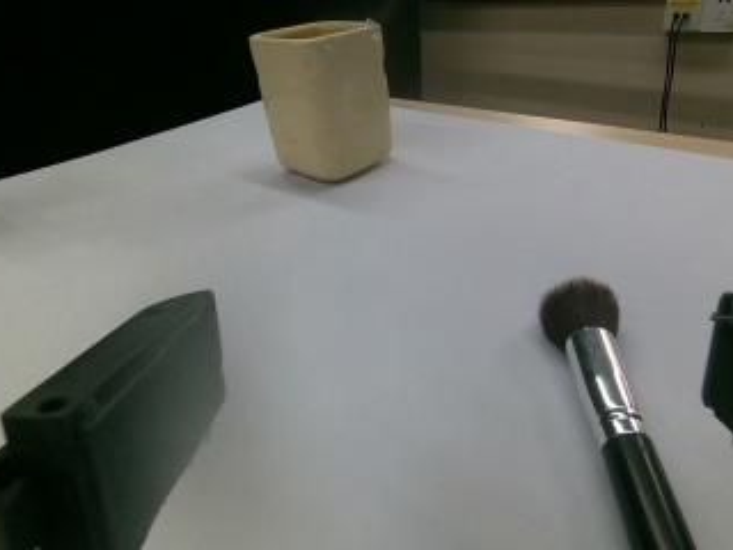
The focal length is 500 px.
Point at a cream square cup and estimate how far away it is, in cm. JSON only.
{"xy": [317, 58], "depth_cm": 34.7}
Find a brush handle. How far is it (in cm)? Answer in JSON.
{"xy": [653, 521], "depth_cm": 13.9}
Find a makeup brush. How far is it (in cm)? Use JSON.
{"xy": [580, 308], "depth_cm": 20.9}
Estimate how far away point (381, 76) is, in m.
0.392
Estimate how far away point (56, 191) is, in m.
0.446
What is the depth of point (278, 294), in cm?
27.7
